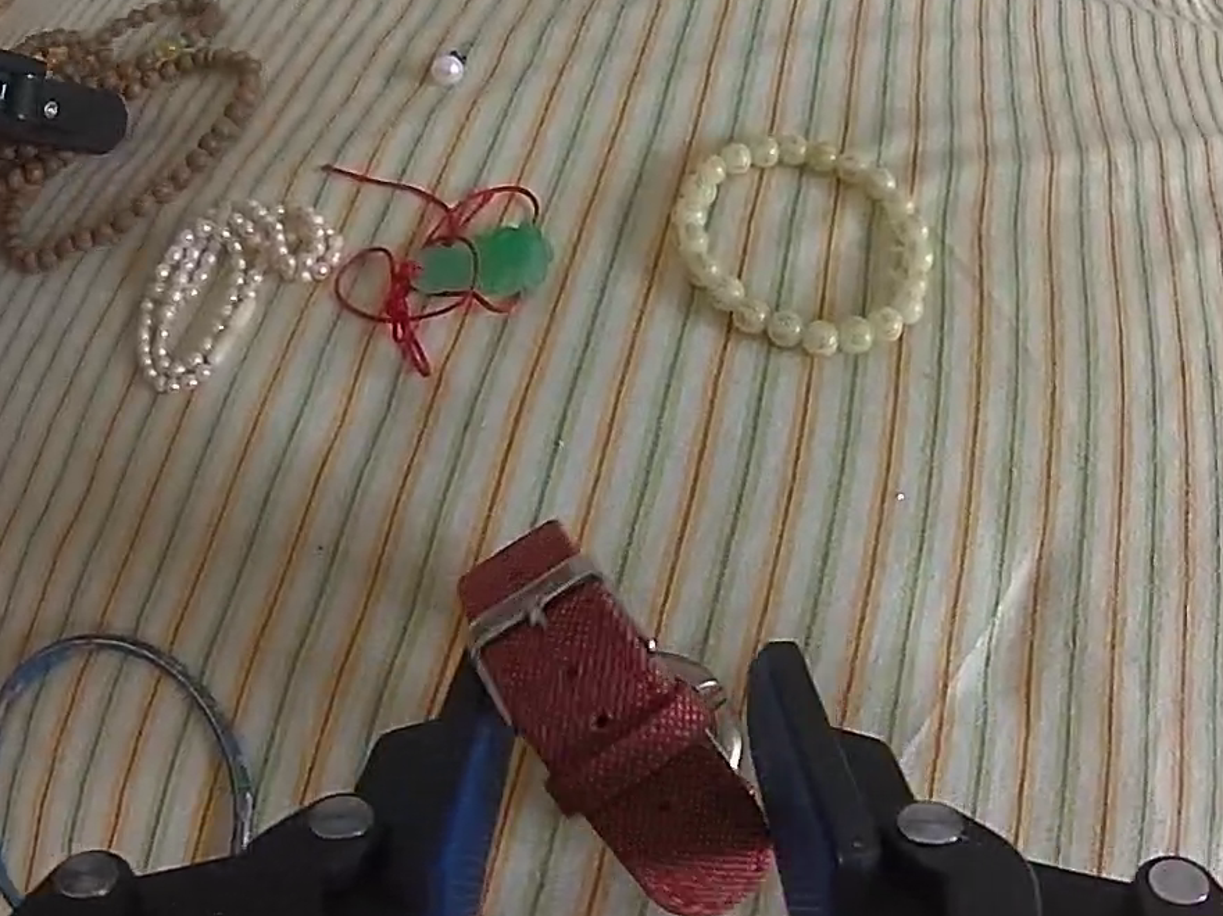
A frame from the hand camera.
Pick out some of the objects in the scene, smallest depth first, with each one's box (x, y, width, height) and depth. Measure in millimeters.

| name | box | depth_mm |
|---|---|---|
| white pearl necklace | [672, 135, 262, 222] | 175 |
| green jade pendant | [415, 223, 138, 80] | 185 |
| white pearl necklace | [137, 203, 206, 190] | 190 |

